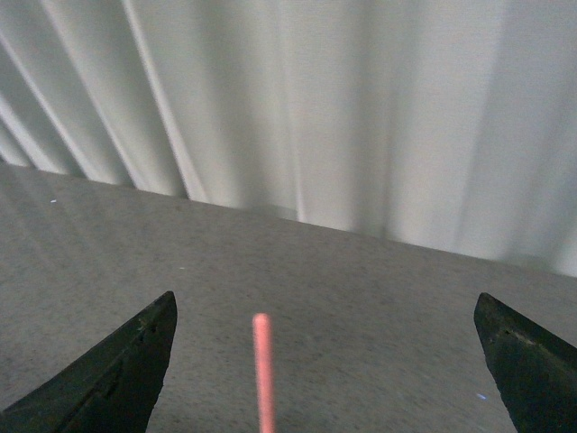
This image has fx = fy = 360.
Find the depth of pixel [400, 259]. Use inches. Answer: 18.6
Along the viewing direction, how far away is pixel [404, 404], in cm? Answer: 33.6
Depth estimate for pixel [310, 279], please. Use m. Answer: 0.469
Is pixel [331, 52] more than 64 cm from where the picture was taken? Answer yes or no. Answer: No.
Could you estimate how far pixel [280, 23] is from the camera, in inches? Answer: 14.0
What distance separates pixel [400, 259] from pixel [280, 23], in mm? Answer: 315
